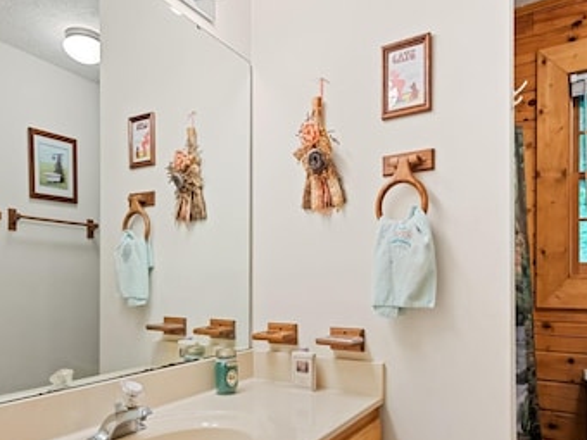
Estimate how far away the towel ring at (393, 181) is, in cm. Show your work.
Edge pixels: (407, 156), (377, 220)
Physical span ≈ 20.9 cm
Span in the image = √((407 - 377)² + (220 - 156)²) = 71 px
Focal length ≈ 450 px
Depth = focal length · physical span / span in the image = 450 · 20.9 / 71 = 132.5 cm
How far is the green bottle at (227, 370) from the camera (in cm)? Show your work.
Edge pixels: (226, 346), (226, 395)
Physical span ≈ 15.6 cm
Span in the image = 395 - 346 = 49 px
Depth = focal length · physical span / span in the image = 450 · 15.6 / 49 = 143.3 cm
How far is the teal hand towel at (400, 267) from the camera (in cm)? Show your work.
Edge pixels: (412, 205), (412, 309)
Physical span ≈ 29.7 cm
Span in the image = 309 - 205 = 104 px
Depth = focal length · physical span / span in the image = 450 · 29.7 / 104 = 128.5 cm
